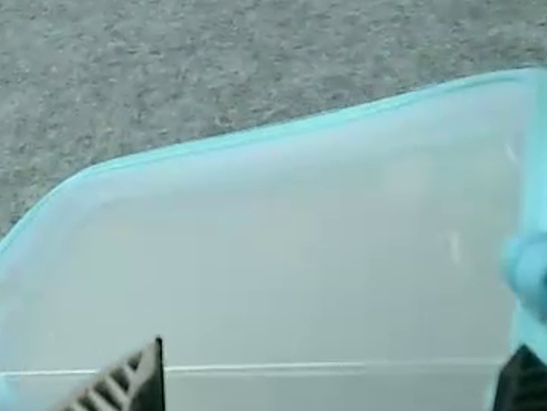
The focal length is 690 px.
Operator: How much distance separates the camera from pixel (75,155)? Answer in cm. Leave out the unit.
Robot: 29.4
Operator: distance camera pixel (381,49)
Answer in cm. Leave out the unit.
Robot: 30.9
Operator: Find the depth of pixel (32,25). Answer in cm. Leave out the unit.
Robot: 36.0
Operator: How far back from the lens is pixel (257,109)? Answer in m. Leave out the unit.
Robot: 0.297
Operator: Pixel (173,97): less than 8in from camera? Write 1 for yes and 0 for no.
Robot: 0
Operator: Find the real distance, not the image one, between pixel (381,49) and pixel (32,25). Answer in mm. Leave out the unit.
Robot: 182
